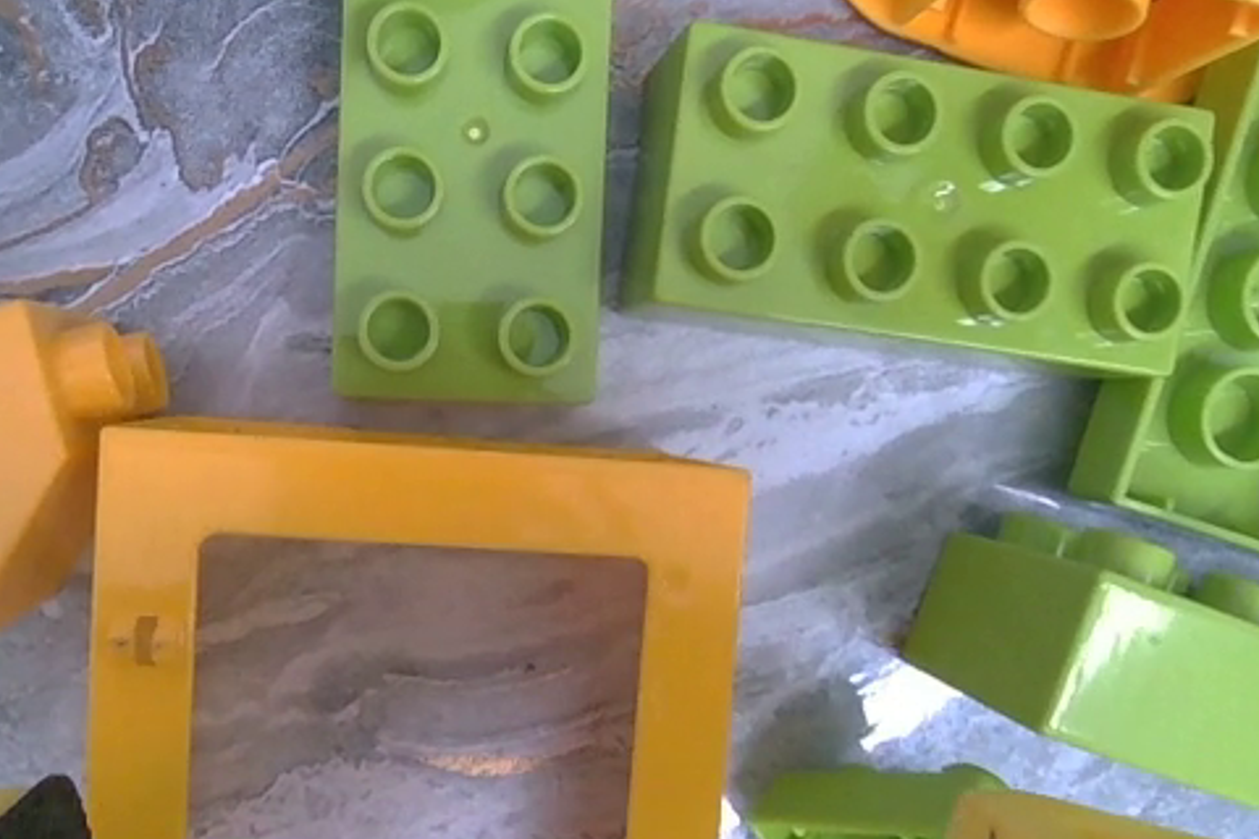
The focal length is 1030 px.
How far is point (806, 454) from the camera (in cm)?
13.6
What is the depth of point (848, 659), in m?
0.14
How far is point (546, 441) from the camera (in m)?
0.13
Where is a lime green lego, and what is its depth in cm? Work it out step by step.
Location: (1084, 635)
Opposite edges: (1105, 752), (1172, 556)
Apparent size = sqrt((1172 - 1105)^2 + (752 - 556)^2) = 207 px
True size: about 2.3 cm
Distance = focal length * true size / apparent size = 1030 * 2.3 / 207 = 11.4 cm
